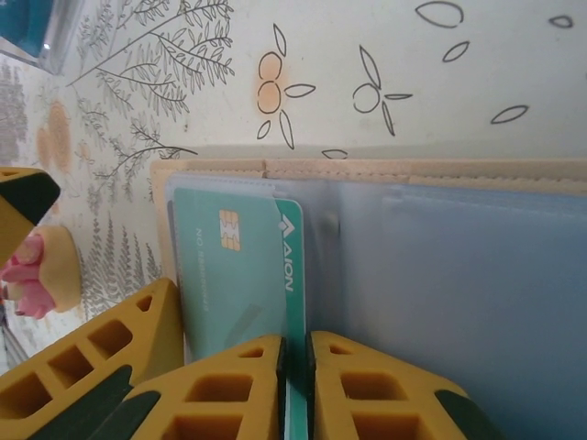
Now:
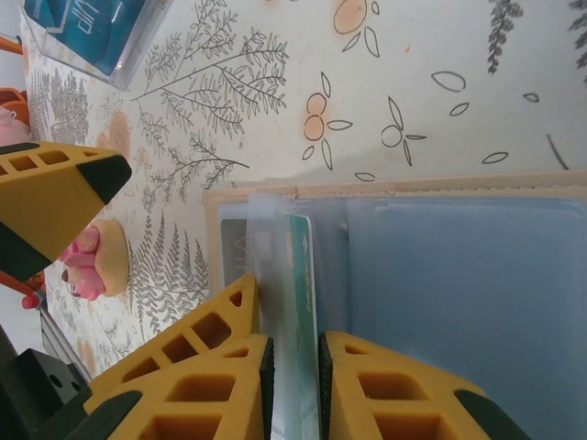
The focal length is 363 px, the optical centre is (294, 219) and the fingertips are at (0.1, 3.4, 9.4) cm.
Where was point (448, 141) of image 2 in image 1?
[443, 98]
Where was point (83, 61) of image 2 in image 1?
[11, 45]
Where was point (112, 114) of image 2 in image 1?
[49, 104]
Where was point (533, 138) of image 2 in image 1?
[565, 83]
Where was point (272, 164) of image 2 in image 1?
[223, 148]
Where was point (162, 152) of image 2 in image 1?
[104, 144]
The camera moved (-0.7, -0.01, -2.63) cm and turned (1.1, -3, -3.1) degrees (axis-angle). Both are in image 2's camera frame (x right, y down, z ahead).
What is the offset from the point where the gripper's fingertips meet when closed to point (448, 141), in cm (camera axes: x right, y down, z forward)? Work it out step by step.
In image 1: (443, 98)
Lens distortion: small
With the camera's turn undone = (443, 98) rotated by (-1.1, 3, 3.1) degrees = (471, 112)
Disparity in y = 112 − 141 = -29 px
Pixels from centre = 112 − 219 = -107 px
Depth = (focal length × move down − pixels from centre × move ahead) / disparity = (363 × (-0.01) − (-107) × (-2.63)) / (-29) = (-3.63 − 281.41) / (-29) = -285.04 / (-29) = 9.8 cm
Right of the camera = (x − centre x) × depth / focal length = (448 − 294) × 9.8 / 363 = 4.2 cm
Down from the camera = (y − centre y) × depth / focal length = (141 − 219) × 9.8 / 363 = -2.1 cm
From the fingertips = (right, down, depth) − fingertips = (4.2, -2.1, 9.8) − (0.1, 3.4, 9.4) = (4.1, -5.5, 0.4) cm
Between the fingers? no
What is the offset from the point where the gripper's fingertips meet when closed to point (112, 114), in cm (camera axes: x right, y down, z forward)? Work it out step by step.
In image 1: (49, 104)
Lens distortion: small
With the camera's turn undone = (49, 104) rotated by (-1.1, 3, 3.1) degrees = (83, 103)
Disparity in x = 83 − 112 = -29 px
Pixels from centre = 83 − 294 = -211 px
Depth = (focal length × move right − pixels from centre × move ahead) / disparity = (363 × (-0.7) − (-211) × (-2.63)) / (-29) = (-254.1 − 554.93) / (-29) = -809.03 / (-29) = 27.9 cm
Right of the camera ≈ -14.2 cm
Down from the camera ≈ -8.2 cm
From the fingertips = (right, down, depth) − fingertips = (-14.2, -8.2, 27.9) − (0.1, 3.4, 9.4) = (-14.3, -11.6, 18.5) cm
Between the fingers? no
